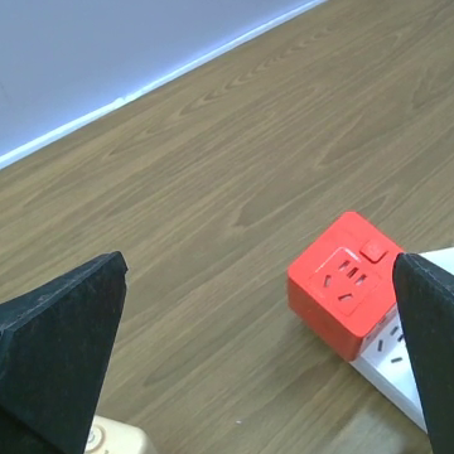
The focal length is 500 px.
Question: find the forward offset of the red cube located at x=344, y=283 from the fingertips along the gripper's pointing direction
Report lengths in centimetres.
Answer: 6.6cm.

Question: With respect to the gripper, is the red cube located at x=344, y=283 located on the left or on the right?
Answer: Right.

